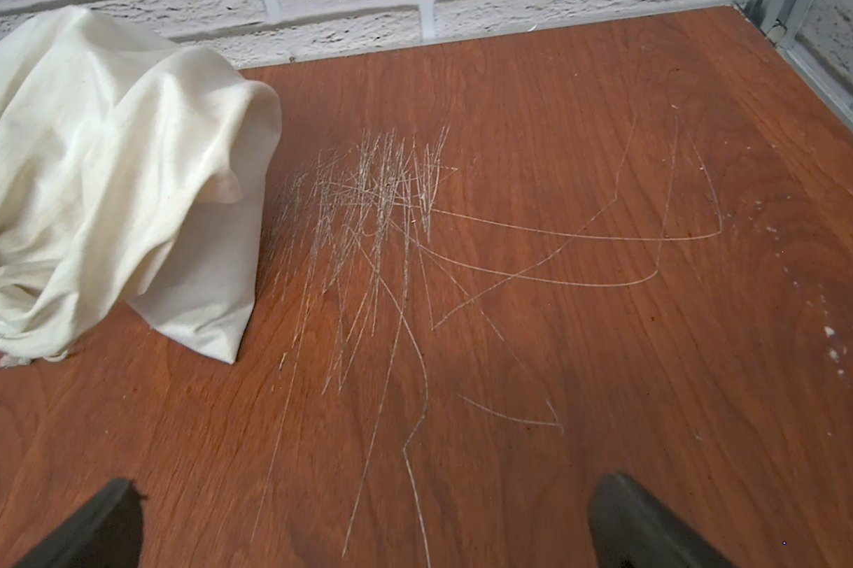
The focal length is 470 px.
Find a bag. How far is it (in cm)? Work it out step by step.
Position in the image: (89, 195)
Edge pixels: (41, 356), (112, 19)
Apparent size = √((112 - 41)² + (356 - 19)²) = 344 px
Physical size ≈ 14.3 cm
Depth = focal length × physical size / apparent size = 470 × 14.3 / 344 = 19.5 cm
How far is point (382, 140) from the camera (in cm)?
34.3
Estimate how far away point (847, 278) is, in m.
0.220
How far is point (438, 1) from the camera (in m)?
0.423
